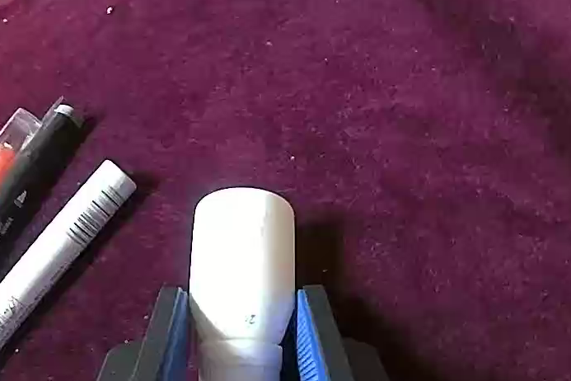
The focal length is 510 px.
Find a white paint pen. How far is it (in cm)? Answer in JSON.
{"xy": [93, 204], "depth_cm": 16.4}
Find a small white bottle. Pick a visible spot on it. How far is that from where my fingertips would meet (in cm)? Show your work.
Where the fingertips would meet: pixel (243, 310), depth ≈ 12.9 cm
Small white bottle: pixel (245, 279), depth ≈ 11.0 cm
Forward = object depth - fingertip depth = 11.0 - 12.9 = -1.9 cm
Right of the fingertips ≈ 0.0 cm
Down from the fingertips ≈ -1.2 cm
Distance = sqrt(forward^2 + right^2 + down^2) = sqrt((-1.9)^2 + 0.0^2 + (-1.2)^2) = 2.2 cm
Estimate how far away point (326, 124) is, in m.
0.161
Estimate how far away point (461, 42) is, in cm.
15.1
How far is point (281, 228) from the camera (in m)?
0.119
